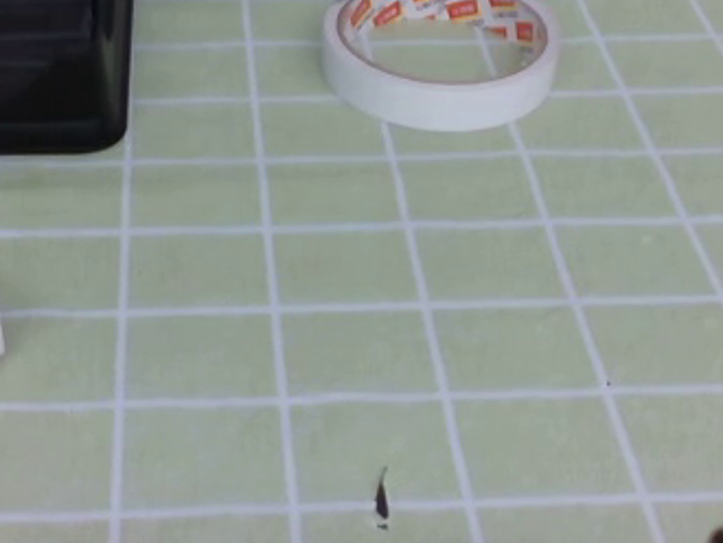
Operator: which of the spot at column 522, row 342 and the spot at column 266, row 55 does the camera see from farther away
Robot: spot at column 266, row 55
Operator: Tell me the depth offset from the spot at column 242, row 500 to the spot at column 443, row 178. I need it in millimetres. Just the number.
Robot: 116
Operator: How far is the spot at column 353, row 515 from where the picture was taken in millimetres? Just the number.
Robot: 366
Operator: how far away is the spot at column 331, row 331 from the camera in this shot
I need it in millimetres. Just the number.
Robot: 419
